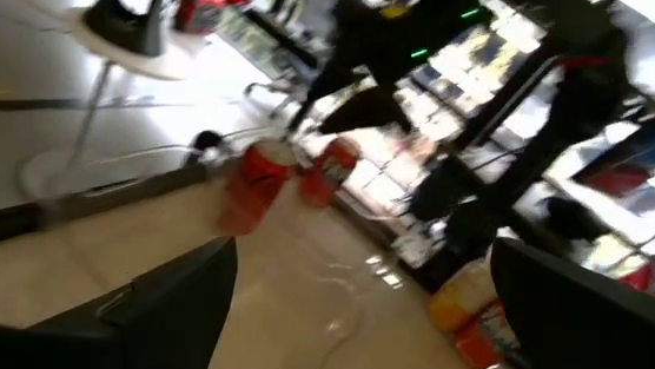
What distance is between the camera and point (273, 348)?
15.58 inches

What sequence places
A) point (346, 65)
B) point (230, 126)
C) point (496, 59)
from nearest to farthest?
1. point (346, 65)
2. point (230, 126)
3. point (496, 59)

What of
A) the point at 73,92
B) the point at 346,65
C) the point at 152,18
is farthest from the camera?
the point at 73,92

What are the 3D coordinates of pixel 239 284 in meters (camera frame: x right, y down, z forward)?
(-0.102, 0.116, 0.437)

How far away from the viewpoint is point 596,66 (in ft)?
1.61

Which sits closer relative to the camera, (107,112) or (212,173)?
(212,173)

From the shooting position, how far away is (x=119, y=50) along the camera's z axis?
117.2 centimetres

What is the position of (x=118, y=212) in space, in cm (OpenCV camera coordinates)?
(-23.1, 3.1, 41.5)

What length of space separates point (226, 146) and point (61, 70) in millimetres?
2052

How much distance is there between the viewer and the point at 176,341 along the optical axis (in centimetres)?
7.2

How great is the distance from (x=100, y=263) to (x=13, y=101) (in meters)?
1.85

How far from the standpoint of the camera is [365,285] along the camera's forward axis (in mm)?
575

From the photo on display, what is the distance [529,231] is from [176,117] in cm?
210.4

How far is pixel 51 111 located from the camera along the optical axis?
1777 millimetres

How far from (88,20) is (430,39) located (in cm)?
123.7

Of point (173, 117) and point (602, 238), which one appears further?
point (173, 117)

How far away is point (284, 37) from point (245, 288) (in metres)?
1.75

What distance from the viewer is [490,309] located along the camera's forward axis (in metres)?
0.56

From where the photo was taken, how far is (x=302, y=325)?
44.1 cm

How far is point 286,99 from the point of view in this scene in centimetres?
333.8

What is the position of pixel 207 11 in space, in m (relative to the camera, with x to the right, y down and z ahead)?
(-1.109, -1.604, 3.507)

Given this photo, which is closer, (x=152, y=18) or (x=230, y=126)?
(x=152, y=18)

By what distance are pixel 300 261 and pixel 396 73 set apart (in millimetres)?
285
